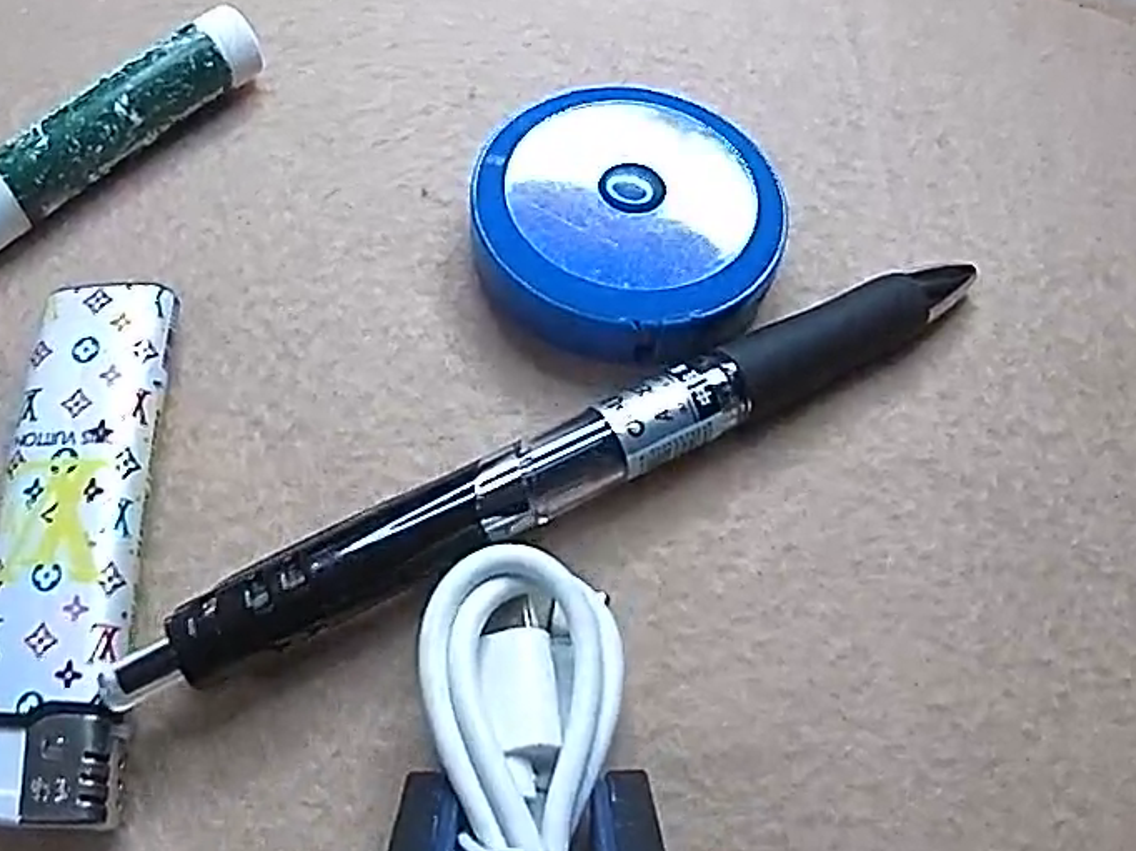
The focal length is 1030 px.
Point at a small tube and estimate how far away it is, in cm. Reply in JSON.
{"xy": [189, 70], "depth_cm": 16.2}
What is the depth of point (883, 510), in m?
0.15
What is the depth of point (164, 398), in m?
0.15
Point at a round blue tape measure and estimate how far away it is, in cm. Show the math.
Location: (623, 212)
Edges: (472, 225), (785, 225)
Apparent span = 785 − 472 = 313 px
True span ≈ 4.8 cm
Depth = focal length × true span / apparent span = 1030 × 4.8 / 313 = 15.8 cm
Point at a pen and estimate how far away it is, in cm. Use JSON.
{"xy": [772, 370], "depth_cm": 14.5}
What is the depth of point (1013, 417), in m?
0.15
